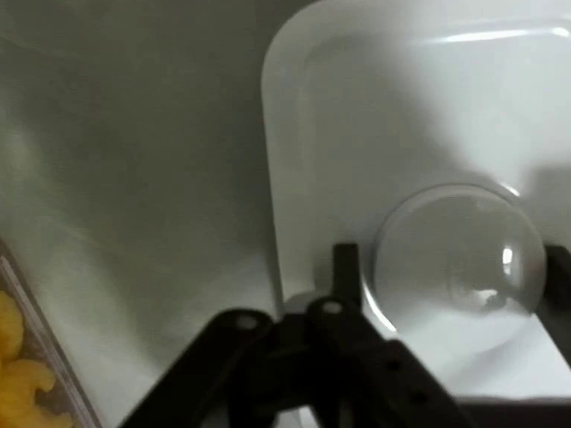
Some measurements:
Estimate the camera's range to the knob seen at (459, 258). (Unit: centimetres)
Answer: 15.5 centimetres
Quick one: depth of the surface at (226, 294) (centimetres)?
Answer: 20.5 centimetres
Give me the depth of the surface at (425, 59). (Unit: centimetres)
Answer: 15.5 centimetres
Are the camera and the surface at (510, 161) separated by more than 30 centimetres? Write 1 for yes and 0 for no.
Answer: 0
